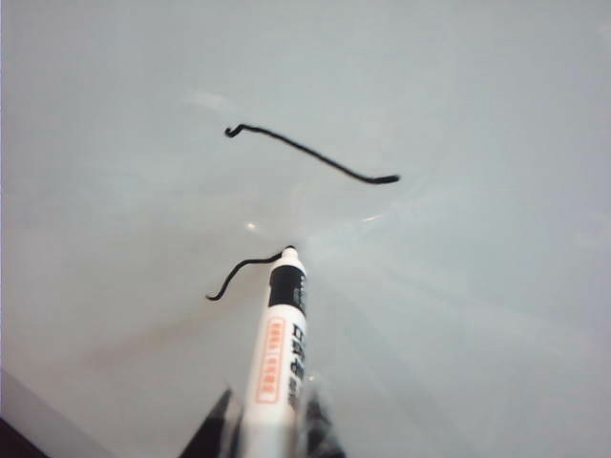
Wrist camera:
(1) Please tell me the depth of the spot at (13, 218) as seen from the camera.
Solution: 11.9 inches.
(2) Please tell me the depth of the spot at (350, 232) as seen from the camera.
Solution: 7.5 inches.
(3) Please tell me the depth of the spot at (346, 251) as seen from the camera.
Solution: 7.7 inches.
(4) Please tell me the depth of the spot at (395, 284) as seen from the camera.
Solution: 7.5 inches.
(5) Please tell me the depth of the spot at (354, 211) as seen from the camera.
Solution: 7.4 inches.
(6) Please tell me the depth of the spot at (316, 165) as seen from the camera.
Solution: 7.4 inches.
